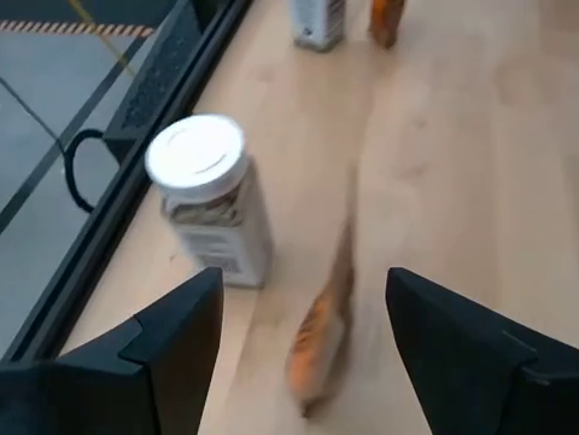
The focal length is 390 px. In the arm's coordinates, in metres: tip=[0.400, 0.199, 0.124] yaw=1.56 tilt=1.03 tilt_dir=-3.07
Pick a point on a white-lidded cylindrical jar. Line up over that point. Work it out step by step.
White-lidded cylindrical jar: pixel (202, 169)
Where the gripper would land: (320, 370)
Offset right in the picture: about -0.043 m
Offset up in the picture: about 0.071 m
Picture right, in the arm's axes = (cos(yaw), sin(yaw)) = (cos(1.56), sin(1.56)) = (0.011, 1.000)
Picture up, in the arm's axes = (-sin(yaw), cos(yaw)) = (-1.000, 0.011)
Move = offset right * picture right + offset up * picture up = -0.043 * (0.011, 1.000) + 0.071 * (-1.000, 0.011) = (-0.071, -0.042) m
Target = tip + move = (0.400, 0.199) + (-0.071, -0.042) = (0.329, 0.157) m
Distance to move = sqrt((-0.071)^2 + (-0.042)^2) = 0.082 m
Lined up before moving (within 0.02 m)? 0.082 >= 0.02, so no
